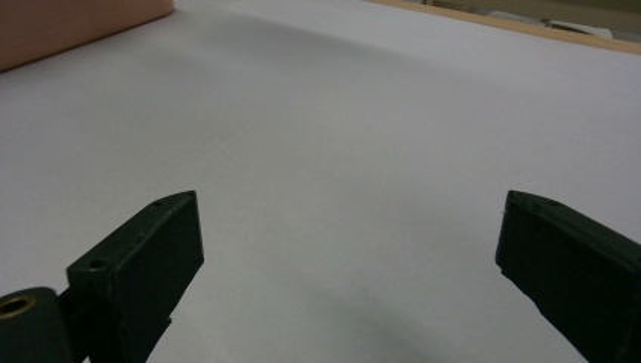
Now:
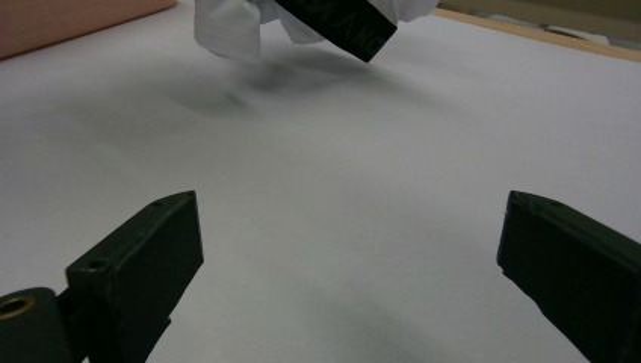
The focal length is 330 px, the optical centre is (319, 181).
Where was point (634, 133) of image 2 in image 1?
[635, 128]
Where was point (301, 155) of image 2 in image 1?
[299, 158]
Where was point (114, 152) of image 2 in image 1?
[113, 159]
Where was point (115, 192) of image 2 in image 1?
[115, 200]
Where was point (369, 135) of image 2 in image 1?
[367, 136]
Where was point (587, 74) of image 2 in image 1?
[587, 69]
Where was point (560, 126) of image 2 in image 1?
[559, 122]
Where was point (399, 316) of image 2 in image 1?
[399, 318]
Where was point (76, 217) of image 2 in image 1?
[77, 225]
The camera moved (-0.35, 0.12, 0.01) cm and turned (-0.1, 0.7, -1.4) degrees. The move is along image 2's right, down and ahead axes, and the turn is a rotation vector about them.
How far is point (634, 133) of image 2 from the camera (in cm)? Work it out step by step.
In image 1: (635, 128)
Lens distortion: small
Corrected for the turn = (635, 128) rotated by (0.1, -0.7, 1.4) degrees = (629, 136)
Parallax in x = 629 - 634 = -5 px, too small to triangulate
Depth ~ 22.7 cm
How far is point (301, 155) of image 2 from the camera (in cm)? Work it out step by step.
In image 1: (299, 158)
Lens distortion: small
Corrected for the turn = (299, 158) rotated by (0.1, -0.7, 1.4) degrees = (296, 157)
Parallax in x = 296 - 301 = -5 px, too small to triangulate
Depth ~ 21.1 cm
